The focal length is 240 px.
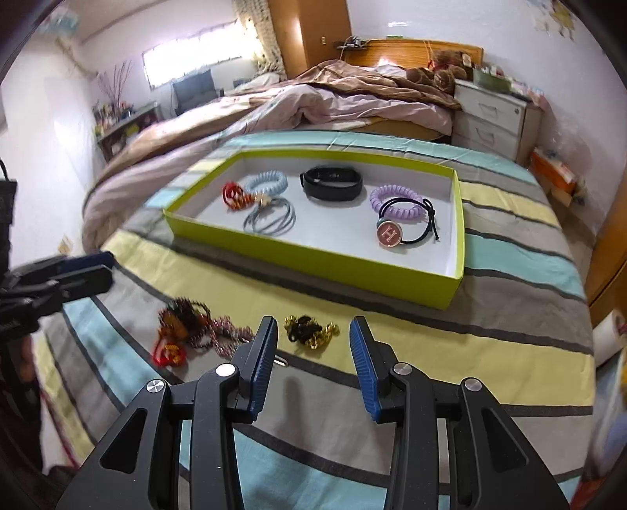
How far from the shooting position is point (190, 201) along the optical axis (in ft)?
0.842

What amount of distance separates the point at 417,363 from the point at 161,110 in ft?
9.990

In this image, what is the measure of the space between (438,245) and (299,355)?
13.9cm

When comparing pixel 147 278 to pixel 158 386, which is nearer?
pixel 158 386

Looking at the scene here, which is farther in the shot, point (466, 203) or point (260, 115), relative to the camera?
point (260, 115)

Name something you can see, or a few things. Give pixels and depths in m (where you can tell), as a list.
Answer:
- lime-green tray (314,258): 0.160 m
- black band (331,183)
- grey tie (269,218)
- purple coil tie (377,199)

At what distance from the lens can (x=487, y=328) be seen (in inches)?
5.03

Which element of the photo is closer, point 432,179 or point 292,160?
point 432,179

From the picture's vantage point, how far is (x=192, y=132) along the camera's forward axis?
0.728m

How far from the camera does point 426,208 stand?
0.645ft

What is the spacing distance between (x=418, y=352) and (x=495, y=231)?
152mm

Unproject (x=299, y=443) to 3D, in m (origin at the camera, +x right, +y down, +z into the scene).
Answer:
(-0.006, 0.097, 0.103)

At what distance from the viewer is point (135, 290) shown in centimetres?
19.8

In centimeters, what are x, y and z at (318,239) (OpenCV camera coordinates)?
(0.6, -2.0, 20.4)

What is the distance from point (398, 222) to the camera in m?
0.205

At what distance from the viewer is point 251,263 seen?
0.198 metres

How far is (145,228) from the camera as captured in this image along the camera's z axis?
0.266m

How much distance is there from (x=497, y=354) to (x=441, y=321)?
4.8 centimetres
